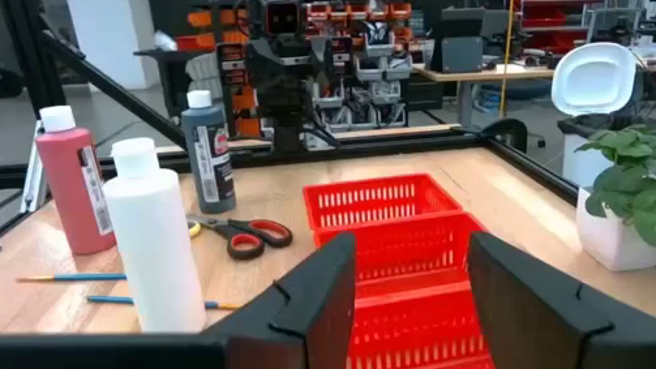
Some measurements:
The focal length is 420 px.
Query: Along the gripper's pointing direction, how far is the fingertip plane from the white bottle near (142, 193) in cm?
Result: about 17 cm
Query: distance left right from fingers to the white bottle in cm?
Result: left by 17 cm
